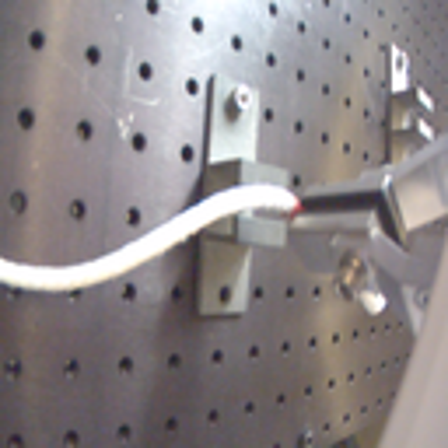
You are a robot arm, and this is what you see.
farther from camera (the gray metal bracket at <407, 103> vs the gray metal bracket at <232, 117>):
The gray metal bracket at <407, 103>
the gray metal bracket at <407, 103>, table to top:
3 centimeters
